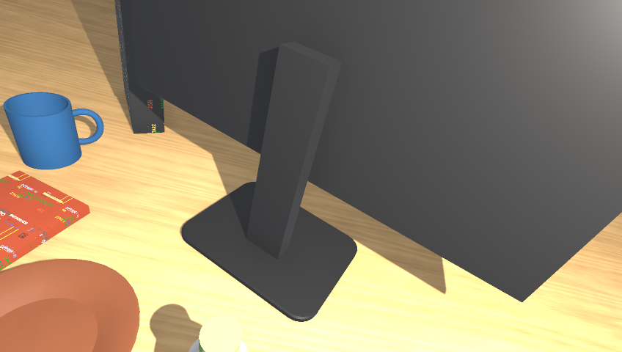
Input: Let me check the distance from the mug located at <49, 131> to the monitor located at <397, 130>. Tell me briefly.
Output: Roughly 18.7 inches in a straight line.
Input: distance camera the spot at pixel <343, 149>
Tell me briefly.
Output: Close to 13.5 inches.
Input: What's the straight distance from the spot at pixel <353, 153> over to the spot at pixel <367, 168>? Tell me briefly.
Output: Around 0.8 inches.
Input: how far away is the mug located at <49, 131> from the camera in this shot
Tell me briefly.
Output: It's 17.9 inches away.
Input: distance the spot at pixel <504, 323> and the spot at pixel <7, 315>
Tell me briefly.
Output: It comes to 23.4 inches.
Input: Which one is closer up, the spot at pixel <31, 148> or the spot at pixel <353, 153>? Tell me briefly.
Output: The nearer one is the spot at pixel <353, 153>.
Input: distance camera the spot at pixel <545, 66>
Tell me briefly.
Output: Approximately 9.0 inches.
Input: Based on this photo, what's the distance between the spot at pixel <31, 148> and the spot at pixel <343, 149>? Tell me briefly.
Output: They're about 17.6 inches apart.
